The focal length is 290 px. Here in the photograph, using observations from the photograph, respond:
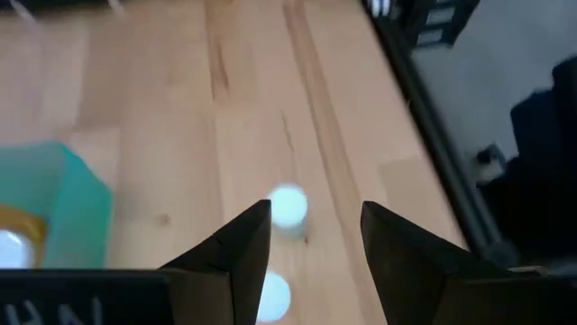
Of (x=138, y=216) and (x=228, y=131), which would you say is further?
(x=228, y=131)

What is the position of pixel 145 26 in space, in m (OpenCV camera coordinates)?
(-0.182, -0.174, 0.362)

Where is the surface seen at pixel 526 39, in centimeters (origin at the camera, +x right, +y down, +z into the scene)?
(113.4, -60.9, 139.2)

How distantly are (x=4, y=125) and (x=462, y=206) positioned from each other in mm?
461

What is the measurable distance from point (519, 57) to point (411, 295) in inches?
68.21

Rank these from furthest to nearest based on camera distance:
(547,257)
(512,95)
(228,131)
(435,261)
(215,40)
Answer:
(512,95) → (547,257) → (215,40) → (228,131) → (435,261)

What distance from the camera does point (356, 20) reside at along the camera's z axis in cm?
35.3

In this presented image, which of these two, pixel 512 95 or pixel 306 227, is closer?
pixel 306 227

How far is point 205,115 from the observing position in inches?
11.83

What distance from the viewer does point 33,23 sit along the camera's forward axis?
1.229 ft

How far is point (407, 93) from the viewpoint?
30.3 centimetres

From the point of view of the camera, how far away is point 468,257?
2.49 inches

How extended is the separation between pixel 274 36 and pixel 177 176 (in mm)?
199

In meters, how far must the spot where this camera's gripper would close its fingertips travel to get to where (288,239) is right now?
0.14

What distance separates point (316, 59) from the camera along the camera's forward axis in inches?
12.89

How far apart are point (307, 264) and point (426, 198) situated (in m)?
0.12

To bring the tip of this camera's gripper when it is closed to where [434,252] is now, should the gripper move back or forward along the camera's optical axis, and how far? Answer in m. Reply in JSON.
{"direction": "back", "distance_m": 0.044}

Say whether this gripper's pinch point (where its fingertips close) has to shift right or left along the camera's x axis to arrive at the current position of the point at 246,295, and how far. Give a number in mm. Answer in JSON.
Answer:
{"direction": "left", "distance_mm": 20}

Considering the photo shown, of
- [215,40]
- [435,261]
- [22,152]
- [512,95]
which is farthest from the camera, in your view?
[512,95]

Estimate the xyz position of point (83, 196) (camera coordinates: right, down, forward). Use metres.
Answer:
(-0.157, 0.023, 0.219)

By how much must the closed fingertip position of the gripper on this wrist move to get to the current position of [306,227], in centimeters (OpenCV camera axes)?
(0.3, 3.3, 13.6)

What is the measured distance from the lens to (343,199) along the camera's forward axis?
256 mm

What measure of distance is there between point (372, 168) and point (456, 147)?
82mm

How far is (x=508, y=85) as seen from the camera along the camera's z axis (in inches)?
50.37

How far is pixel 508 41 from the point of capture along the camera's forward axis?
1397 mm

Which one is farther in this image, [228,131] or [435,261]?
[228,131]

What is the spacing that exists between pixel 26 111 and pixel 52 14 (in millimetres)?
154
